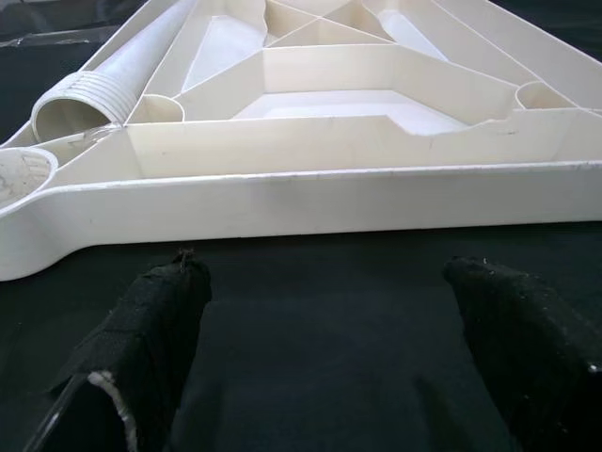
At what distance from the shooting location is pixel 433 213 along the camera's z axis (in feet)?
0.55

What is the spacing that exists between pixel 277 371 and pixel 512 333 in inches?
3.11

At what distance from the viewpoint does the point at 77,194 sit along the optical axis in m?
0.15

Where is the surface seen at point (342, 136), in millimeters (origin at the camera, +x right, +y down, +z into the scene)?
(19, -45, 192)

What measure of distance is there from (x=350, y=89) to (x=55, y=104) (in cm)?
19.4

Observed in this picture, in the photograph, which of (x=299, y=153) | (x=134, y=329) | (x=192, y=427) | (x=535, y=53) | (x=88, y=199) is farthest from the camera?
(x=535, y=53)

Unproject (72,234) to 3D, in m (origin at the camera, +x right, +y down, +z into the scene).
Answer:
(-0.098, 0.003, 0.162)

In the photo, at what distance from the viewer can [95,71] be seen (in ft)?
0.69

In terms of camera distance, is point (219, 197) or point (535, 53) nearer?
point (219, 197)

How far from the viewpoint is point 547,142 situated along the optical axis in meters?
0.19

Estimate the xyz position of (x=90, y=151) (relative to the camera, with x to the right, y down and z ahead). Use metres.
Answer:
(-0.094, -0.034, 0.169)

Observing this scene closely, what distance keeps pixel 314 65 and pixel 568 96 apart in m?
0.16

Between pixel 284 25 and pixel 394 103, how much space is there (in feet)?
0.57

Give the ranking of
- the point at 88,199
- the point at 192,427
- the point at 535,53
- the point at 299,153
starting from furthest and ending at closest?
the point at 535,53 > the point at 299,153 > the point at 88,199 > the point at 192,427

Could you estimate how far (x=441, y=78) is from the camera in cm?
25.7

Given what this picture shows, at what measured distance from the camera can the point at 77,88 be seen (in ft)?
0.61

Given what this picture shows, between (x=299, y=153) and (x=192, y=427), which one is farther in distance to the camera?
(x=299, y=153)

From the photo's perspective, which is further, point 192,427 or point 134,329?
point 192,427

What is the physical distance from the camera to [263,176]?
14.8cm

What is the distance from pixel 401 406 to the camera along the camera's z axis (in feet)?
0.39

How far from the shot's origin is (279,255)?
0.546ft

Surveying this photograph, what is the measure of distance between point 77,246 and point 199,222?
0.06 metres

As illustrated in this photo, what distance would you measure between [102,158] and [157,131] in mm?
28
